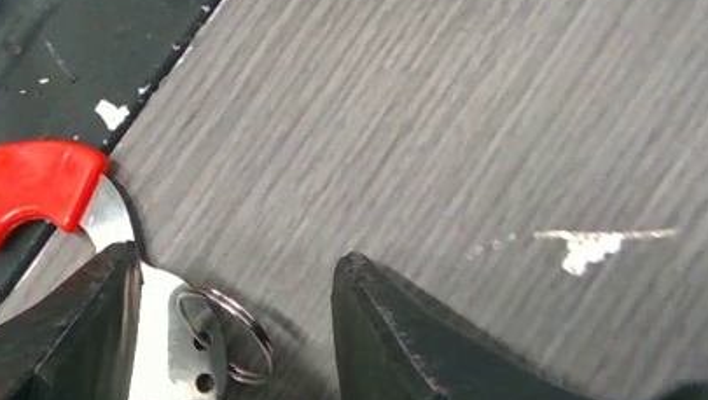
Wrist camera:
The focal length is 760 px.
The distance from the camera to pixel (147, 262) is 6.5 in.
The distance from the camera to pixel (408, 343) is 3.9 in.
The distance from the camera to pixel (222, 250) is 6.4 in.
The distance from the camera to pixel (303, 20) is 6.8 in.
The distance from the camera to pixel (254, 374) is 6.1 in.
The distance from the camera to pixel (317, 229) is 6.3 in.
